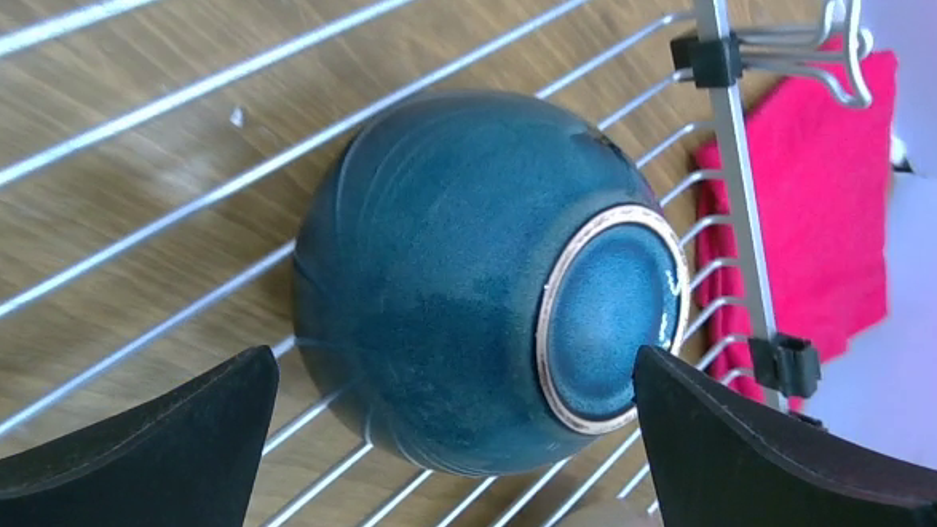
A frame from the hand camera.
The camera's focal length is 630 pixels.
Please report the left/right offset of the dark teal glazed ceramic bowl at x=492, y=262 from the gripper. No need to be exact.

1cm to the right

